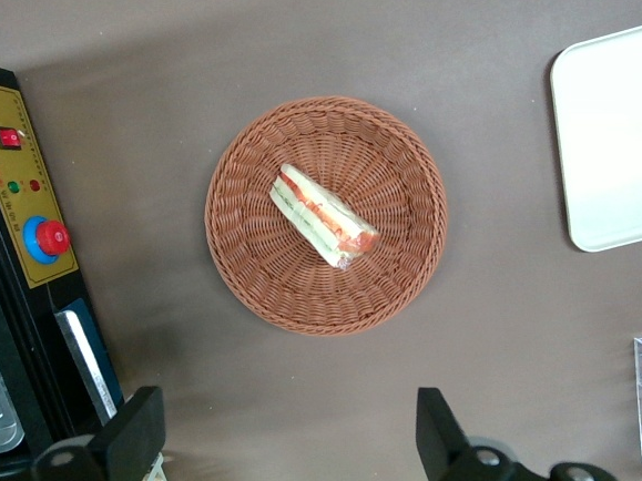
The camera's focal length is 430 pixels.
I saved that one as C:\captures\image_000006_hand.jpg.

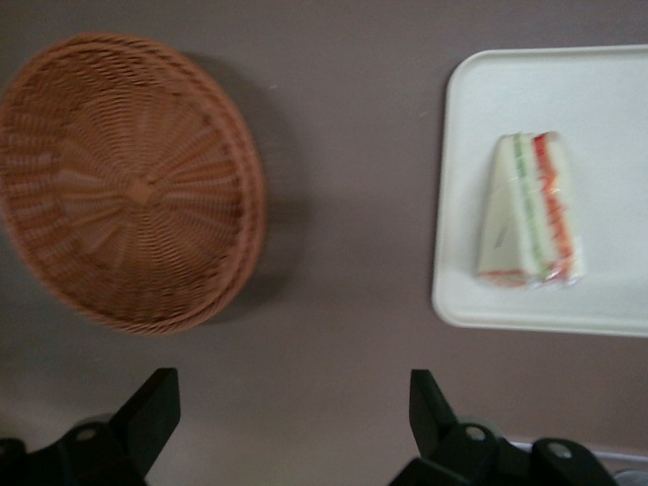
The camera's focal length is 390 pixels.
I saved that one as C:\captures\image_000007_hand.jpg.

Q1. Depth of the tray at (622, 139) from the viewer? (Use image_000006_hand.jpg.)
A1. approximately 548 mm

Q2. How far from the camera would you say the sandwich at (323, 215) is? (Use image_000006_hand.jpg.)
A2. approximately 474 mm

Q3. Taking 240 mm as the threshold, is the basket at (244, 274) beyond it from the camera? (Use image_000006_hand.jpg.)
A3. yes

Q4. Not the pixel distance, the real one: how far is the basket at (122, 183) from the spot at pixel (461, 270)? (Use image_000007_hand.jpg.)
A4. approximately 373 mm

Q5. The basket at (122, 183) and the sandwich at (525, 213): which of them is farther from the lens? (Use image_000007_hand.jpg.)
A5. the basket

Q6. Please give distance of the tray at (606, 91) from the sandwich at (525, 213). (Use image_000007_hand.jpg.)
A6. approximately 130 mm

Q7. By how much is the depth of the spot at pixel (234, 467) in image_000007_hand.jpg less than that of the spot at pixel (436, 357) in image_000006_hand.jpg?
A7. 95 mm

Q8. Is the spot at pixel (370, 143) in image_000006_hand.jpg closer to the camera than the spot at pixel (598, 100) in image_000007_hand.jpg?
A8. no

